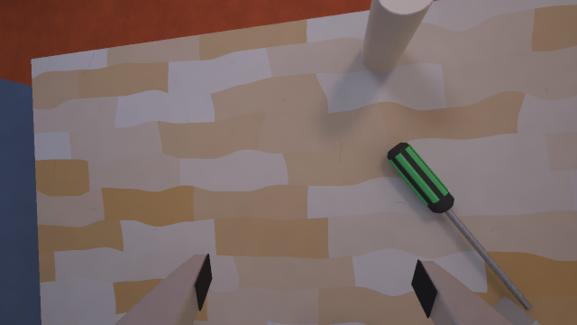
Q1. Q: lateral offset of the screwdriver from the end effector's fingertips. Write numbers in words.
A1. ninety-four millimetres right

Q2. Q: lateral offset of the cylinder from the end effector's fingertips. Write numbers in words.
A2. forty-three millimetres right

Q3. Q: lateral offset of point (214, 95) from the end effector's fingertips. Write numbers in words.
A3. seventy-nine millimetres left

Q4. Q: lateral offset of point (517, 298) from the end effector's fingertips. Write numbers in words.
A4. one hundred forty-six millimetres right

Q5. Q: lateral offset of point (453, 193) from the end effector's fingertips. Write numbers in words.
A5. one hundred eleven millimetres right

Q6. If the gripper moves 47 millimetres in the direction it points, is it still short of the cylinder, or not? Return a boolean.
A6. true

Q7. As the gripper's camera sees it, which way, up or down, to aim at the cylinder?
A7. up

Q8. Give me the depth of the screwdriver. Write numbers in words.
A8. one hundred ninety millimetres

